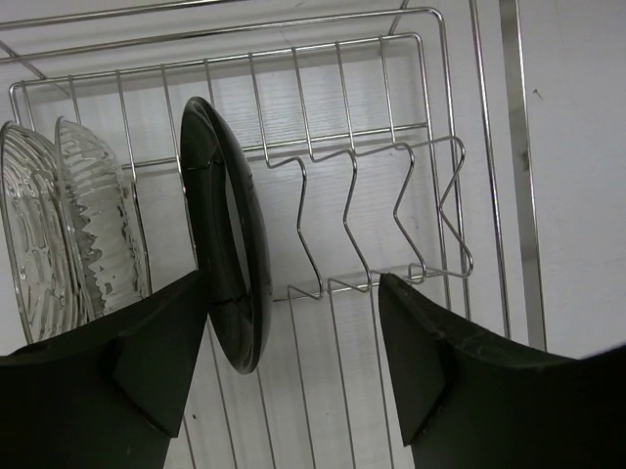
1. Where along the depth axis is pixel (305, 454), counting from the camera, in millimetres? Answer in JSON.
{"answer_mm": 317}
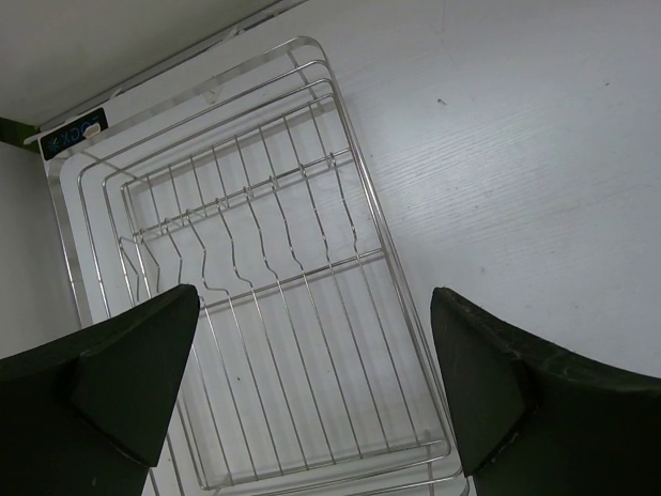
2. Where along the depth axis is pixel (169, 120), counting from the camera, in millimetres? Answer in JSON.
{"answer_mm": 511}
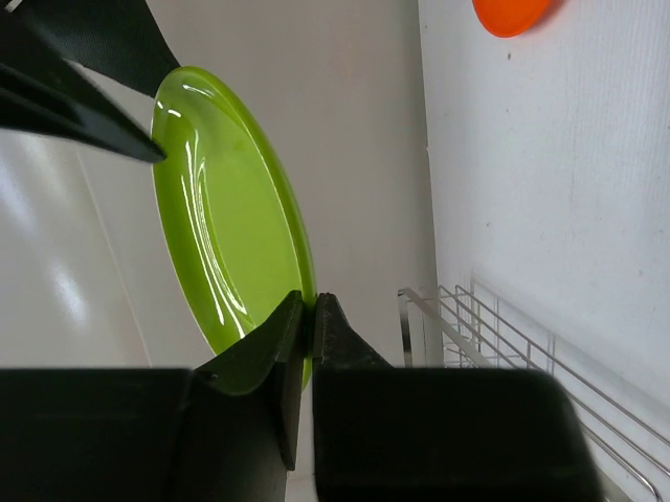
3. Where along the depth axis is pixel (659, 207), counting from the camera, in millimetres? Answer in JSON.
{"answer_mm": 307}
